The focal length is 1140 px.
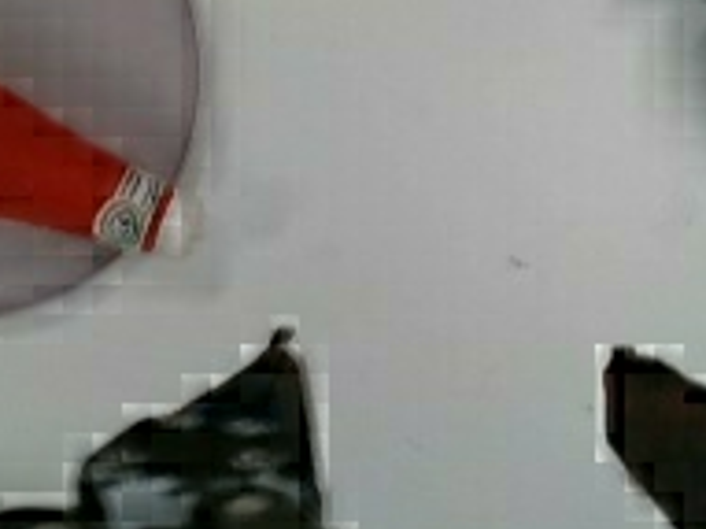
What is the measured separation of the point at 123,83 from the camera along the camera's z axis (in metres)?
0.525

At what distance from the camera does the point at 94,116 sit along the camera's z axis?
1.715 ft

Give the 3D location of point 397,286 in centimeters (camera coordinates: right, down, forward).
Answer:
(2.1, 1.1, 55.9)

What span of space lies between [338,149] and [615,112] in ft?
0.451

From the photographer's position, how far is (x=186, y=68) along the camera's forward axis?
1.743 ft

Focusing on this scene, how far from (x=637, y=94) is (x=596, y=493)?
195 millimetres

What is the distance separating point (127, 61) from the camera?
52.7 centimetres

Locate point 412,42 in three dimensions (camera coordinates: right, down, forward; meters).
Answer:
(0.029, -0.109, 0.558)

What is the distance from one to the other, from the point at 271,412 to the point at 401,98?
17.10 inches

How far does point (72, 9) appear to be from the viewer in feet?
1.716

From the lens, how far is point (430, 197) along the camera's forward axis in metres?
0.560

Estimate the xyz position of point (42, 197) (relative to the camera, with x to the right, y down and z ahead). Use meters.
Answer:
(-0.135, -0.029, 0.485)

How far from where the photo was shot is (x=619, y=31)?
1.872ft

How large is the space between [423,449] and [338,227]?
0.376ft

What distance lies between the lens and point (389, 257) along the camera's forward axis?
55.8 cm

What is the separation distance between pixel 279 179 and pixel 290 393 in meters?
0.412

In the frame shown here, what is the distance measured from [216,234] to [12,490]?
0.508 ft

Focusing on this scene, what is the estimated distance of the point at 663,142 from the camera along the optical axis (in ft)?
1.888
